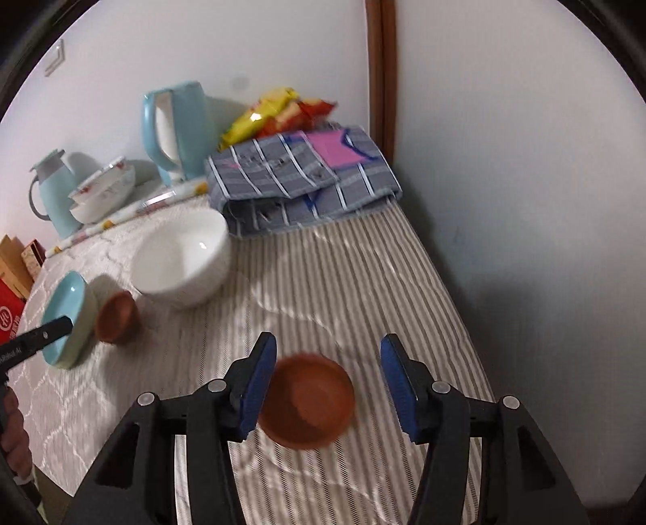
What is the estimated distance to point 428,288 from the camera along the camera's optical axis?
0.25 meters

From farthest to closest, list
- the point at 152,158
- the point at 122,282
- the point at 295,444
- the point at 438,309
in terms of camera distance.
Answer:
the point at 152,158
the point at 122,282
the point at 438,309
the point at 295,444

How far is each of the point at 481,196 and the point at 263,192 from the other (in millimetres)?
303

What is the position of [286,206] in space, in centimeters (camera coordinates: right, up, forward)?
(-5.6, 9.2, 32.4)

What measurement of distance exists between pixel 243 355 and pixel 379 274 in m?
0.16

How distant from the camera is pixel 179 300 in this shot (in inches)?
8.05

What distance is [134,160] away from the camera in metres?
0.45

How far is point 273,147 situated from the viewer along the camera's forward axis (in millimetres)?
344

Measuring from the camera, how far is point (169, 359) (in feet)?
0.68

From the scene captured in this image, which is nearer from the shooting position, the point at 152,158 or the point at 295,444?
the point at 295,444

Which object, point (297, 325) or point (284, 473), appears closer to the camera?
point (284, 473)

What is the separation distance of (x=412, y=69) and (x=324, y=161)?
29.0 cm

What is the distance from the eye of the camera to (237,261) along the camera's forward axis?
0.28 metres

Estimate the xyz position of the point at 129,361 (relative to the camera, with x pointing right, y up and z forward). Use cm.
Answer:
(-22.4, -9.7, 20.2)

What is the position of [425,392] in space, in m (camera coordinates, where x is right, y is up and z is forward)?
(0.033, -0.039, 0.072)

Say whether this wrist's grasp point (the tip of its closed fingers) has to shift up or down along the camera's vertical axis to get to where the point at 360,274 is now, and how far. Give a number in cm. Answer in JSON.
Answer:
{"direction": "up", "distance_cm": 3.7}

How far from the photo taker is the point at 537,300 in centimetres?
22.3

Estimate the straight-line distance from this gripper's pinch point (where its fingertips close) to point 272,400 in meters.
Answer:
0.08

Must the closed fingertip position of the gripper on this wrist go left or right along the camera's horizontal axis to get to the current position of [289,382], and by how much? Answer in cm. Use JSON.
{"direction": "left", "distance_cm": 3.0}

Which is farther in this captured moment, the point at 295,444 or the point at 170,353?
the point at 170,353

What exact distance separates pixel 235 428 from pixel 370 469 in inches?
5.78

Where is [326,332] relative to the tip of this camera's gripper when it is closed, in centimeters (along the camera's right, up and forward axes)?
(-0.2, -1.6, 9.5)

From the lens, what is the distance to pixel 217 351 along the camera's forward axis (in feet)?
0.70

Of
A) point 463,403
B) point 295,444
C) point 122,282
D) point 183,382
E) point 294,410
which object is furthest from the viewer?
point 122,282

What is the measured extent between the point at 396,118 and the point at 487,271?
0.41 m

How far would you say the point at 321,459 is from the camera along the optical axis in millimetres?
154

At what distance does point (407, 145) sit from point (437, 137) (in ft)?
0.41
